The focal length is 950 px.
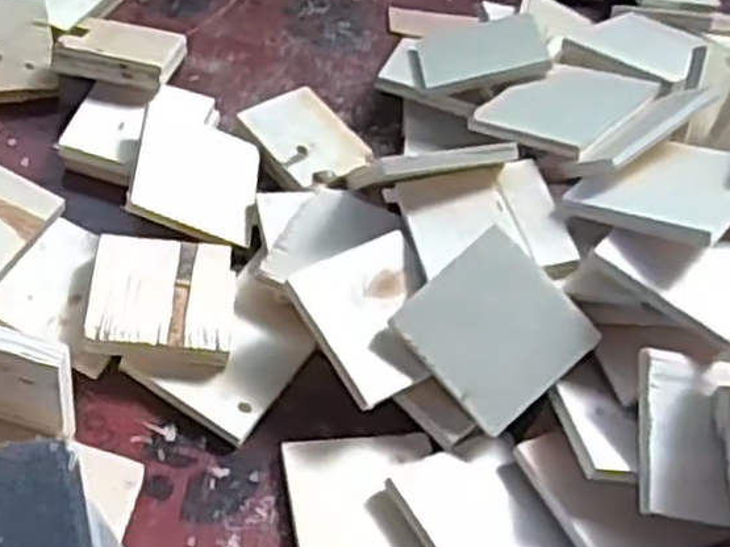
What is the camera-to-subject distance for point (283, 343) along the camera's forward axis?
588 mm

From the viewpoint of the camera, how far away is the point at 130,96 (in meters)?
0.68

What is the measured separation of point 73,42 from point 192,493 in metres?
0.34

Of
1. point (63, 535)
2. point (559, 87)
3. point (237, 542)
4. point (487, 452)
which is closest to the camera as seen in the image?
point (63, 535)

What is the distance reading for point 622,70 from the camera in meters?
0.71

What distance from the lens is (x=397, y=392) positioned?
0.56 m

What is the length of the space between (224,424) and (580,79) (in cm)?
34.9

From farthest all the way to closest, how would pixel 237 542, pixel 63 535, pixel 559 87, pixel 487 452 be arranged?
pixel 559 87, pixel 487 452, pixel 237 542, pixel 63 535

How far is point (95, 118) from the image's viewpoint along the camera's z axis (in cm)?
66.6

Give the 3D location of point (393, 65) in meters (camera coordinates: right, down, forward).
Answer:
(0.020, -0.161, 0.748)

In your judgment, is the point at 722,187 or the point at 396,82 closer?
the point at 722,187

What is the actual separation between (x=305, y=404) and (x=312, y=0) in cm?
39.5

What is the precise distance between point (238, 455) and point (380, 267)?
0.14 m

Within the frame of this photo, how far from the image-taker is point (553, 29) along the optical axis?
0.75 meters

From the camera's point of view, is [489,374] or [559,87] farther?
[559,87]

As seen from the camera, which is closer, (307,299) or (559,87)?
(307,299)

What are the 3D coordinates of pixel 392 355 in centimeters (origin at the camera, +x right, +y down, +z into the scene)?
(1.4, 4.8, 57.4)

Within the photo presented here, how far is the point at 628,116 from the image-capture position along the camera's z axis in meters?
0.66

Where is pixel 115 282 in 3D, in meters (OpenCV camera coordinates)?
(-0.155, 0.005, 0.574)

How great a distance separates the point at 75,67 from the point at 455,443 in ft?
1.23

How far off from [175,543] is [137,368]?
108mm

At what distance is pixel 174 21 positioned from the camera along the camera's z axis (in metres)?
0.78

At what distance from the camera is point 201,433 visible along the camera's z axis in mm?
561
